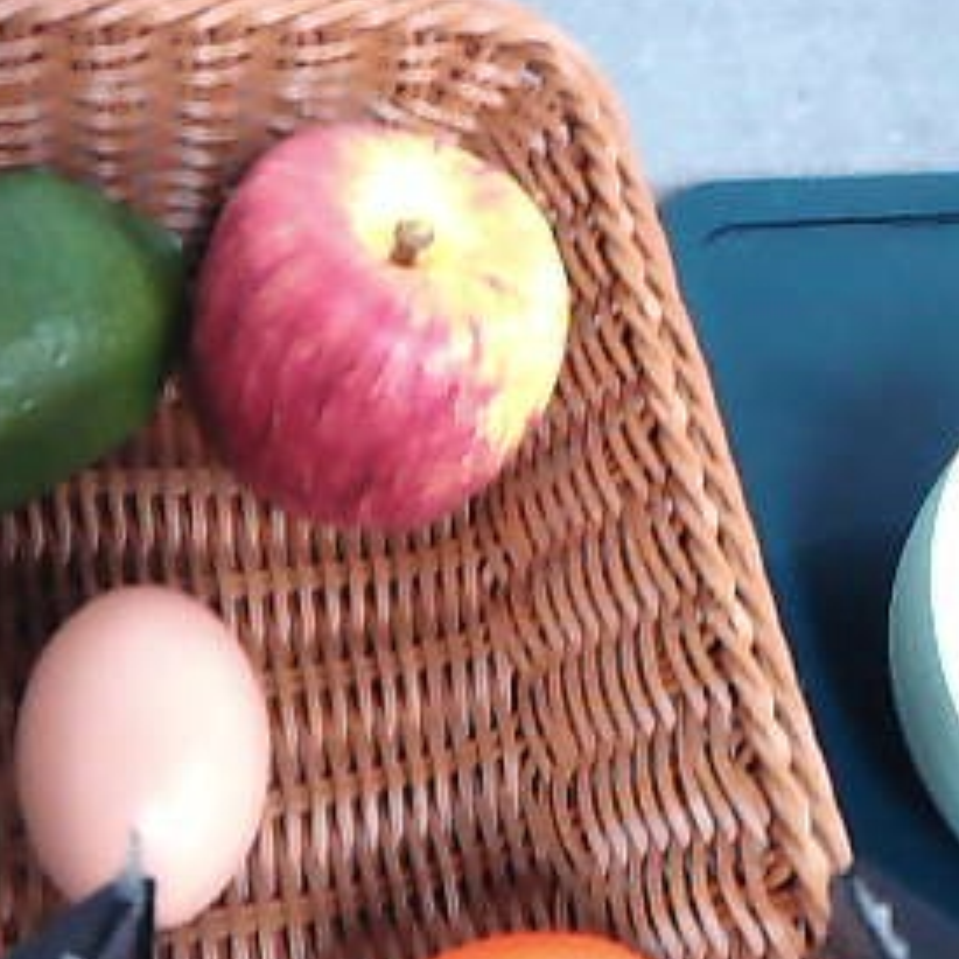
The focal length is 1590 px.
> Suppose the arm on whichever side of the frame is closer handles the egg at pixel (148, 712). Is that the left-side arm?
yes
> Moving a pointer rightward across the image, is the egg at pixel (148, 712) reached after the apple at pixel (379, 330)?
no
